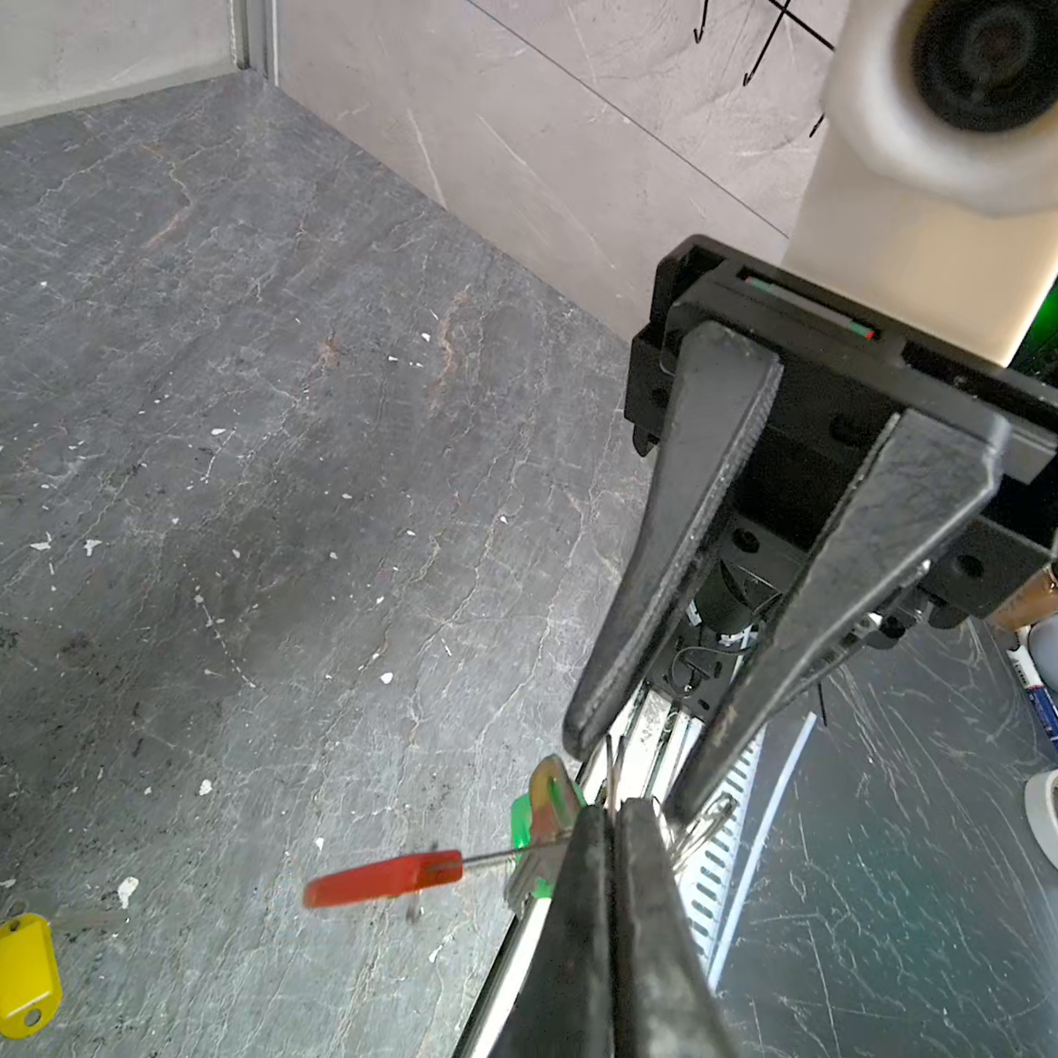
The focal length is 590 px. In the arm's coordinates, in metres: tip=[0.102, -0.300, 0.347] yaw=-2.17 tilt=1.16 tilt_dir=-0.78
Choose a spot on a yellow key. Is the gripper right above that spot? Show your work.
Yellow key: pixel (23, 975)
Where the gripper would land: (393, 955)
Gap right in the picture ~ -0.166 m
Gap up in the picture ~ -0.008 m
Picture right, in the arm's axes = (cos(yaw), sin(yaw)) = (cos(-2.17), sin(-2.17)) = (-0.564, -0.826)
Picture up, in the arm's axes = (-sin(yaw), cos(yaw)) = (0.826, -0.564)
Move = gap right * picture right + gap up * picture up = -0.166 * (-0.564, -0.826) + (-0.008) * (0.826, -0.564) = (0.087, 0.142) m
Target = tip + move = (0.102, -0.300) + (0.087, 0.142) = (0.189, -0.158) m
Length of the move = sqrt(0.087**2 + 0.142**2) = 0.167 m
Lined up (within 0.02 m)? 0.167 >= 0.02, so no
